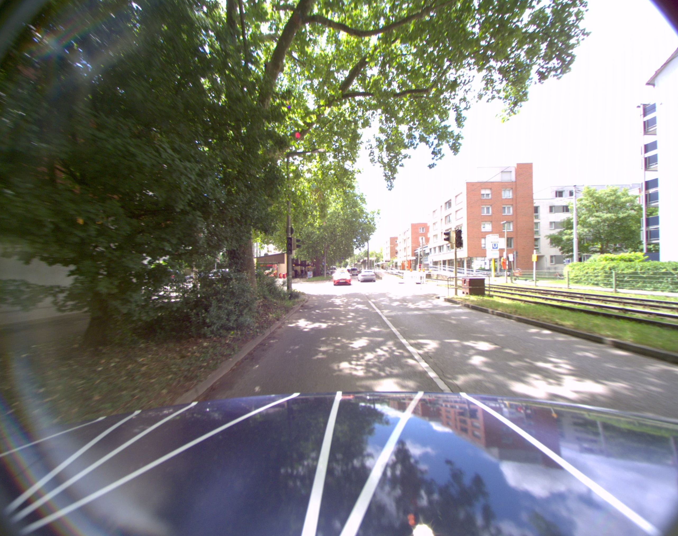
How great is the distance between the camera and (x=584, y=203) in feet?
109

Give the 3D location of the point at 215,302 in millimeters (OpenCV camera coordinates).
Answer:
(-2795, 785, 5437)

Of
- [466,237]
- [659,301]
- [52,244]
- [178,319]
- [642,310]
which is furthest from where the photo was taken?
[466,237]

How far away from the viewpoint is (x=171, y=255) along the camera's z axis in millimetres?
3653

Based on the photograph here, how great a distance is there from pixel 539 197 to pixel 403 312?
52.4 meters

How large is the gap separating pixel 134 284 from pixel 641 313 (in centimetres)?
1315

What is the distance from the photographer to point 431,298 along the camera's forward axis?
1161cm

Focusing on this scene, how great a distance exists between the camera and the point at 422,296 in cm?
1286

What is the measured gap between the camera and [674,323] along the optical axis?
666 centimetres

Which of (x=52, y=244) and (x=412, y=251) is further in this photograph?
(x=412, y=251)

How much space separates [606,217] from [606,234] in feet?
8.12

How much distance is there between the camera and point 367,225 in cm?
3771

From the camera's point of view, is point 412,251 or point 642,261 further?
point 412,251

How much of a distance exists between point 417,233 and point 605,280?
199 feet

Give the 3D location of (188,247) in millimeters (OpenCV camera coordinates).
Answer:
(-2366, -325, 3791)

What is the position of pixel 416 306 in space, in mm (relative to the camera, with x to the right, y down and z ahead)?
(3151, 1571, 9753)

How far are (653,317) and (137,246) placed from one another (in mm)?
12913

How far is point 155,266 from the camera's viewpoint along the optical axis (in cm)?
363

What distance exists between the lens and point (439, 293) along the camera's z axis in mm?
13247

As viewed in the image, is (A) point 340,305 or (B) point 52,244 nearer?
(B) point 52,244

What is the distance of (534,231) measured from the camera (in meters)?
39.9

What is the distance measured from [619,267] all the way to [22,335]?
2527cm

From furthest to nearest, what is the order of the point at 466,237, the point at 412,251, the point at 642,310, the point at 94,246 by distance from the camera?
the point at 412,251
the point at 466,237
the point at 642,310
the point at 94,246
